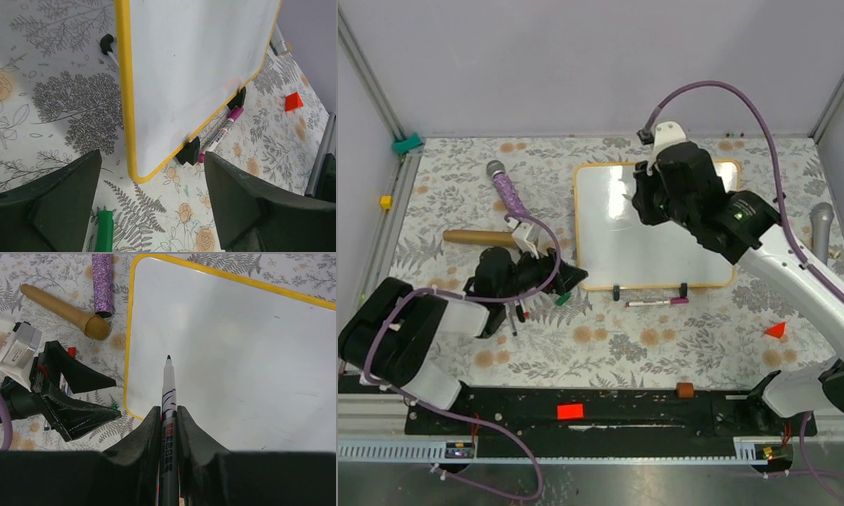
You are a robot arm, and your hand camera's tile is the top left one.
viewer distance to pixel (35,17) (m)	0.214
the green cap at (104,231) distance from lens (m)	0.176
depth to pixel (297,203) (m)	0.069
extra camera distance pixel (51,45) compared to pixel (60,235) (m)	0.129
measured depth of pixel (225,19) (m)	0.213
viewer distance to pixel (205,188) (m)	0.271
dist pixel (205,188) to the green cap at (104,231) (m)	0.135
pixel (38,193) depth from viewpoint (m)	0.076
